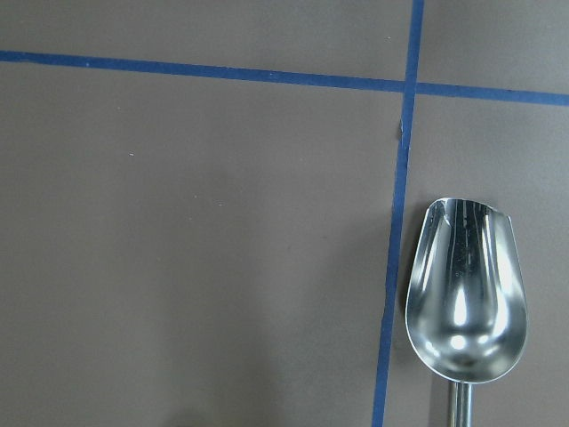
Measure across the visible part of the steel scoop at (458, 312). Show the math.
Actual span ≈ 9.8 cm
Endpoints: (405, 312), (526, 312)
Span in the image = 526 - 405 = 121 px
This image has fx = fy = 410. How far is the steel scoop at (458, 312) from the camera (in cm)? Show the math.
Depth = focal length * actual span / span in the image = 410 * 9.8 / 121 = 33.2 cm
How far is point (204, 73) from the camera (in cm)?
36.3
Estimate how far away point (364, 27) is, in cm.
35.9
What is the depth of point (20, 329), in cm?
37.3
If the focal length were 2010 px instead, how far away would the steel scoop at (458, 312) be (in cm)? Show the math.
Depth = focal length * actual span / span in the image = 2010 * 9.8 / 121 = 162.8 cm
